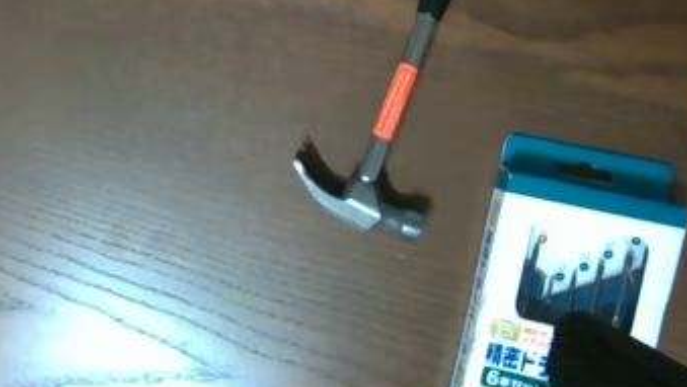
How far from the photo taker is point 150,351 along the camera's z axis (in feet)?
1.076

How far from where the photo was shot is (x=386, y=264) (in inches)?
12.78

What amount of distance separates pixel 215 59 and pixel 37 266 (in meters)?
0.140

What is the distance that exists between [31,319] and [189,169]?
0.373 feet

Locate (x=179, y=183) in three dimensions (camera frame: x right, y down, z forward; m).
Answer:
(-0.081, -0.005, 0.318)

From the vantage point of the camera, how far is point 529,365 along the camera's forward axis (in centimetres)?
30.8

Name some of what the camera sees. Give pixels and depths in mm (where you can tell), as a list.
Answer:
- small hammer [408,69]: 304 mm
- blue-and-white printed box [570,300]

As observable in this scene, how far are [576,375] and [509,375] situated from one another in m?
0.223

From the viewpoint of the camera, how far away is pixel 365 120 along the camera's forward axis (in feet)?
1.037

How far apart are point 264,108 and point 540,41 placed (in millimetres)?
132

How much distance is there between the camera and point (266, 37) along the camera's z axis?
1.020 feet

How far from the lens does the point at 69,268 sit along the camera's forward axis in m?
0.322

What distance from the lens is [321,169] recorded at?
0.319 metres

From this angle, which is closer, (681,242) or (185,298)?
(681,242)

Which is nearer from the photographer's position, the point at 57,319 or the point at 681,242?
the point at 681,242

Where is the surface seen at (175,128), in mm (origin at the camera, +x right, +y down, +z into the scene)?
(-83, -32, 315)

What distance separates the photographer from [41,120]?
0.313m
